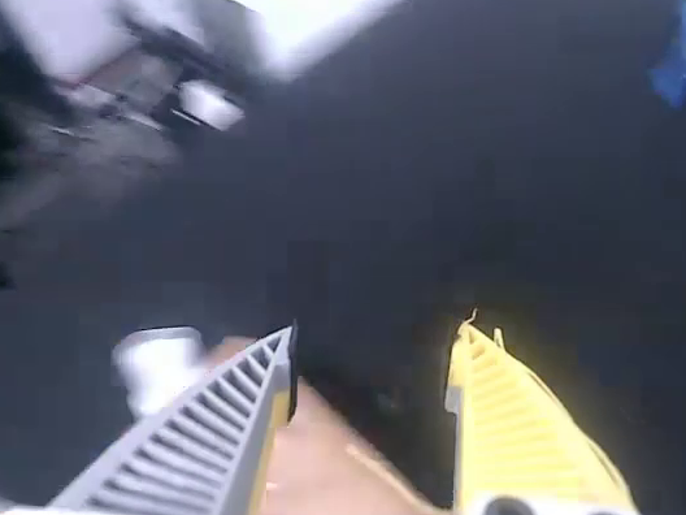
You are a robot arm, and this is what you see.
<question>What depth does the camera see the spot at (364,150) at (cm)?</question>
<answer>~47 cm</answer>
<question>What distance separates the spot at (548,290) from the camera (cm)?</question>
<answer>~38 cm</answer>
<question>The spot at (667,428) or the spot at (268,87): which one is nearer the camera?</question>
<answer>the spot at (667,428)</answer>
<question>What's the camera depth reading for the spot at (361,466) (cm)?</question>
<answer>~34 cm</answer>
